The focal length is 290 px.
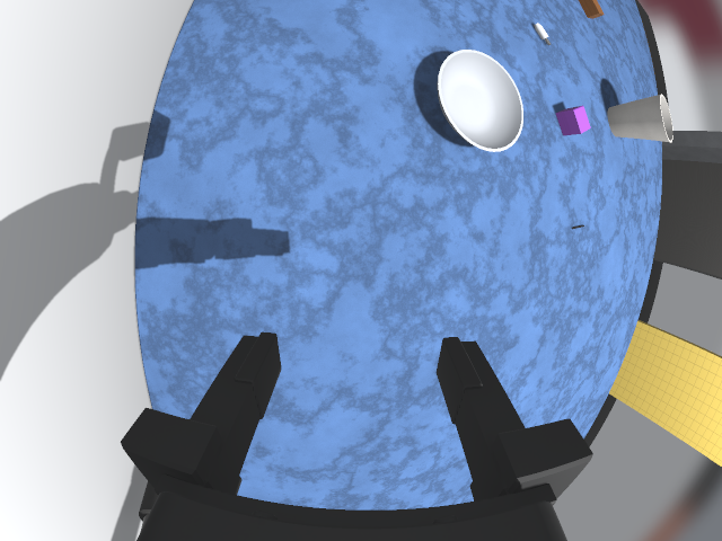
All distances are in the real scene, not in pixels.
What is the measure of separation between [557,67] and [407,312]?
1.290 ft

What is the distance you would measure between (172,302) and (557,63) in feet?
1.768

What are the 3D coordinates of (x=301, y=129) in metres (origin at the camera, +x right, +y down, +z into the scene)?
(-0.047, -0.113, 0.209)

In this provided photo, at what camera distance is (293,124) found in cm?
20.7

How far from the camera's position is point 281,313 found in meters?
0.240

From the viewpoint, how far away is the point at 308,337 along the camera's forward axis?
25.1cm

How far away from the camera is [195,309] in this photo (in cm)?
21.8

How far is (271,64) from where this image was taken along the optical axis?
188mm

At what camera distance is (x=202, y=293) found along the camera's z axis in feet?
0.711

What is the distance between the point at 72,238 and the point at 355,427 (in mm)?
383

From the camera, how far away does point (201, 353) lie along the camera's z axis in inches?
8.92

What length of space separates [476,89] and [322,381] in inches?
13.03

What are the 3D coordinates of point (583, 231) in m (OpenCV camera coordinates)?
(0.324, -0.057, 0.331)

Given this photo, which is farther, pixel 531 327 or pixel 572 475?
pixel 531 327

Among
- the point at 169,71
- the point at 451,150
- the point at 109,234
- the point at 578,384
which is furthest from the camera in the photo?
the point at 578,384

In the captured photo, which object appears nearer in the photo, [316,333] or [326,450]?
[316,333]

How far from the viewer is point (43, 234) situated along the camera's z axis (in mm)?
149
